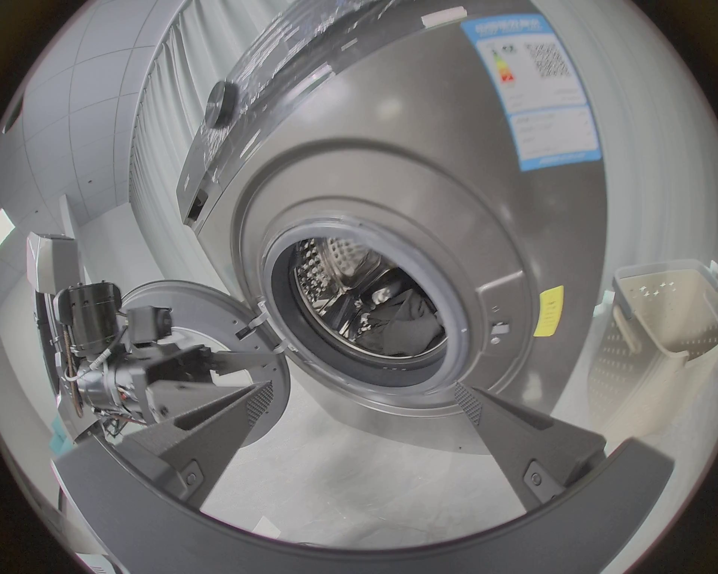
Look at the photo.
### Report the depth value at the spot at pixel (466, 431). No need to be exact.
295 millimeters, roughly.

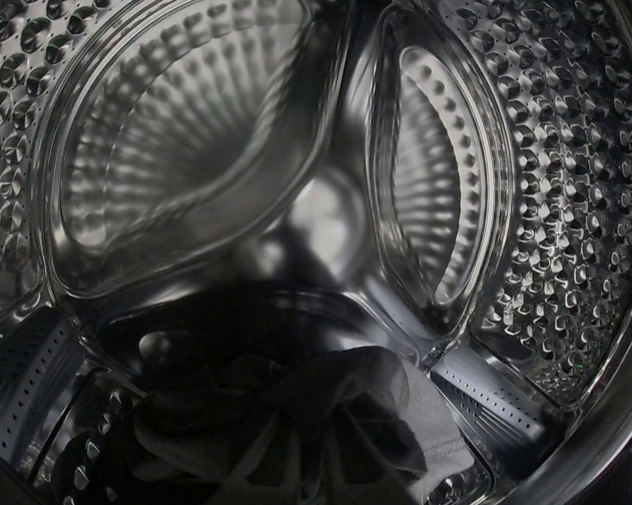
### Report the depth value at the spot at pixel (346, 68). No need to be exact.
147 millimeters, roughly.

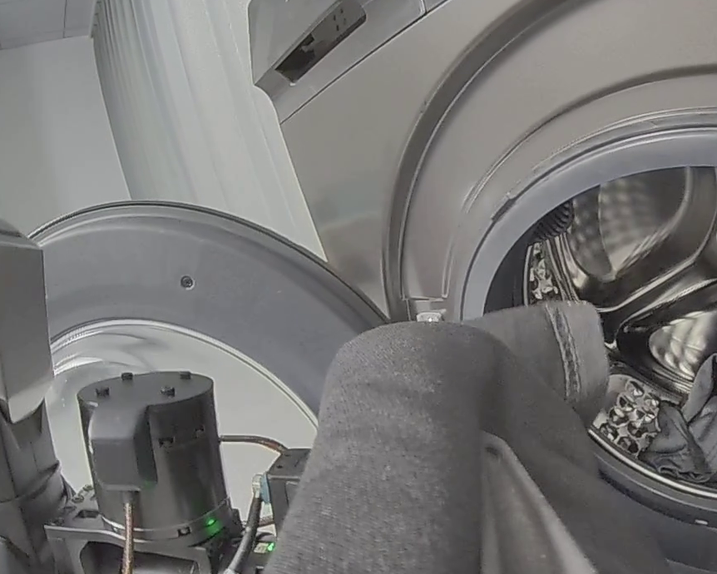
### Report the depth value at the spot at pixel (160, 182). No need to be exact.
2703 millimeters, roughly.

